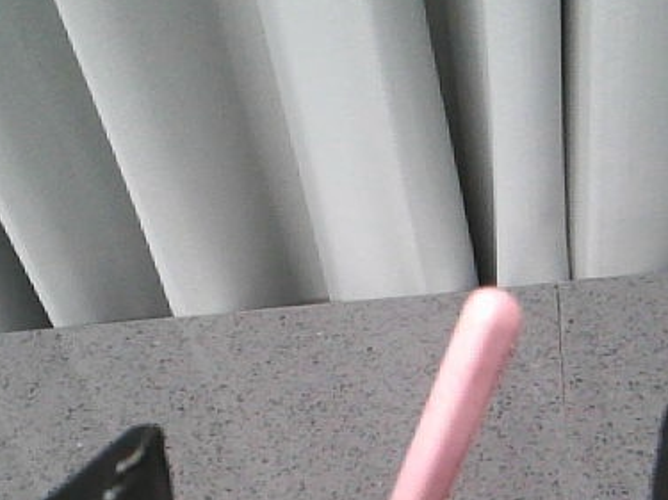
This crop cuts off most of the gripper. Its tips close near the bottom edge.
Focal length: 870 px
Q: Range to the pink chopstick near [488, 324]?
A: about 4.9 in
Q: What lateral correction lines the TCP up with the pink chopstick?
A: 0.3 in to the right
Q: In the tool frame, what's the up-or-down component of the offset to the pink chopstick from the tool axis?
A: 0.6 in up
